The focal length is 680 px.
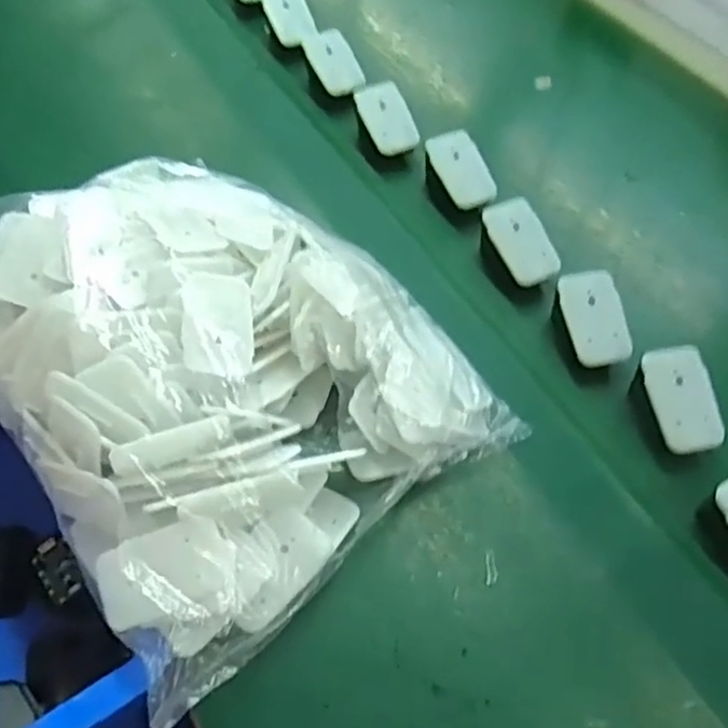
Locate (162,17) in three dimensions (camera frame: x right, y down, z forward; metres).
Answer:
(-0.213, -0.365, 0.722)

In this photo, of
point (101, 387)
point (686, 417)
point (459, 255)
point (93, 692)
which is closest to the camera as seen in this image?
point (93, 692)

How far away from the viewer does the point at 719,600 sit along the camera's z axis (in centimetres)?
43.1

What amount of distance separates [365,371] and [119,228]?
187mm

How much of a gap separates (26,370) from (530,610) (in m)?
0.34

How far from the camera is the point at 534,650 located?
16.03 inches

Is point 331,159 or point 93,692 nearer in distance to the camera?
point 93,692

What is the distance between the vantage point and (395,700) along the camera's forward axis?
385 millimetres

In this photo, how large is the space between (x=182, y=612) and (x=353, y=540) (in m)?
0.11

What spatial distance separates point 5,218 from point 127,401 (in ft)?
0.53

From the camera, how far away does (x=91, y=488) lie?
0.39 meters

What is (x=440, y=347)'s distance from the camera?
18.24 inches

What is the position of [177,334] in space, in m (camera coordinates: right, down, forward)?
(-0.115, -0.018, 0.421)

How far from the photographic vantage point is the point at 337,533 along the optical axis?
0.41 metres

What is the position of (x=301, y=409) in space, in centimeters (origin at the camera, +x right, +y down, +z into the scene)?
(-4.3, 3.1, 46.8)

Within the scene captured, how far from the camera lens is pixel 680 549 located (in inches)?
17.71

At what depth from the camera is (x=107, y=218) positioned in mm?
450

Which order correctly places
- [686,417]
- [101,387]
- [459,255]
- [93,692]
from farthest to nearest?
[459,255] → [686,417] → [101,387] → [93,692]

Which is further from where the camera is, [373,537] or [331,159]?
[331,159]

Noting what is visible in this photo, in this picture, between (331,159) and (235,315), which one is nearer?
(235,315)

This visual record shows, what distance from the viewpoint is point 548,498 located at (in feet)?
1.64

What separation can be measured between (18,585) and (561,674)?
391 millimetres

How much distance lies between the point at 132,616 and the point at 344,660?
121mm
